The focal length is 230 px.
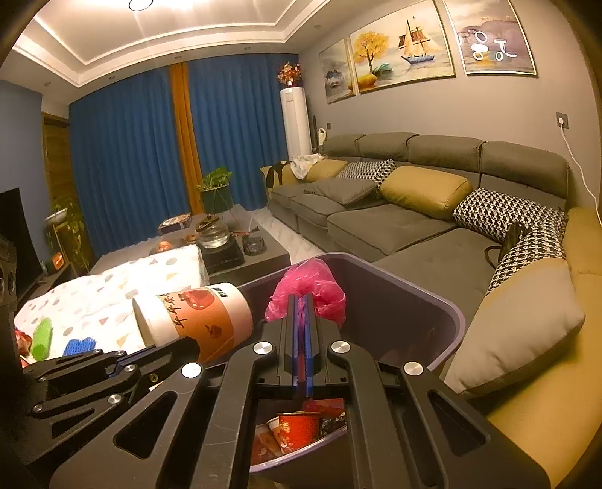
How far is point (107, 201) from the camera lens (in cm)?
236.2

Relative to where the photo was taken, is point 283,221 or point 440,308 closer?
point 440,308

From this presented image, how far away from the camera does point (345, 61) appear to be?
6.720 feet

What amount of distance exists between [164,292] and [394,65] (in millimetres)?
2374

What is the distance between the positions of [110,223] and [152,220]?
0.69 metres

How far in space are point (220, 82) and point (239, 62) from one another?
0.45 m

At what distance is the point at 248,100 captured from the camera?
110.79 inches

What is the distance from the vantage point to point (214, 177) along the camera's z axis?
133.5cm

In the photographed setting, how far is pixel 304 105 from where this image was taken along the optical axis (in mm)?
2889

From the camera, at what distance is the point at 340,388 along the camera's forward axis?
6.7cm

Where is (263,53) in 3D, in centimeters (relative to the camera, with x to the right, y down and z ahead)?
(-55.0, -291.0, 261.1)

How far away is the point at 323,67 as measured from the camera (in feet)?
7.98

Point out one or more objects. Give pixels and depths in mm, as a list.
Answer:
- pink plastic bag (305, 286): 153 mm
- purple bin (452, 320): 162 mm

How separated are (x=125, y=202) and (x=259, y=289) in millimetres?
3280

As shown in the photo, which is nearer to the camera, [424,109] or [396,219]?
[396,219]

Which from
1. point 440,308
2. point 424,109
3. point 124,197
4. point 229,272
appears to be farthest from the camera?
point 124,197

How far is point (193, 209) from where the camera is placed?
2.96 m

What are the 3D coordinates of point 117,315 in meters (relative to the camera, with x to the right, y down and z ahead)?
(-0.343, 0.131, 0.323)
